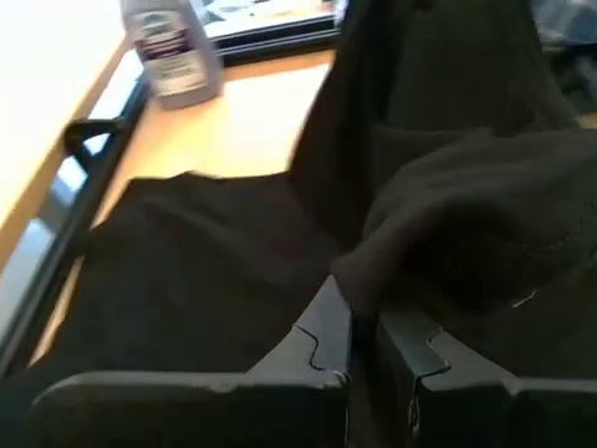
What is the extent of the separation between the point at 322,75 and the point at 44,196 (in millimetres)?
362

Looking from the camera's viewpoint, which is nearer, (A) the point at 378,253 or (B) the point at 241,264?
(A) the point at 378,253

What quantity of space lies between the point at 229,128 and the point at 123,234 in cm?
17.9

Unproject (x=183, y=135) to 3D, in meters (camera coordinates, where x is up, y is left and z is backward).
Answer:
(0.108, 0.139, -0.491)

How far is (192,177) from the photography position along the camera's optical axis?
0.420 m

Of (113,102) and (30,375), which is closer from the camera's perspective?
(30,375)

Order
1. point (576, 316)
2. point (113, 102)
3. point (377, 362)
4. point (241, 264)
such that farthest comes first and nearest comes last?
point (113, 102)
point (241, 264)
point (576, 316)
point (377, 362)

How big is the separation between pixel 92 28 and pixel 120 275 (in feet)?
1.984

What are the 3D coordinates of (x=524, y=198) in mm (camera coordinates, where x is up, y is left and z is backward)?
(6, -54, -94)

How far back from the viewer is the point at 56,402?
35 mm

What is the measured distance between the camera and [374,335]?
0.271 feet

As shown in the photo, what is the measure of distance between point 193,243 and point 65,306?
119 millimetres

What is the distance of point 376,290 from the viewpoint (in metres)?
0.089

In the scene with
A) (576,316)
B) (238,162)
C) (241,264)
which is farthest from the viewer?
(238,162)

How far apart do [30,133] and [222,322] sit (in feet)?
1.309

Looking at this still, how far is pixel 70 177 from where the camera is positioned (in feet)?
1.525

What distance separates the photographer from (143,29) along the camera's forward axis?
46.1 cm

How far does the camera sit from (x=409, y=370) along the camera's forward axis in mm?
61

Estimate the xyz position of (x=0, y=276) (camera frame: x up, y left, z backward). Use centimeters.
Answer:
(-4.9, 27.6, -37.6)

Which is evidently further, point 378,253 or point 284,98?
point 284,98

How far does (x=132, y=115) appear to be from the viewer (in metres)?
0.530

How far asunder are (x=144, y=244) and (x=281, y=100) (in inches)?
9.82

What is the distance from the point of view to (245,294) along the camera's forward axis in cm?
31.4
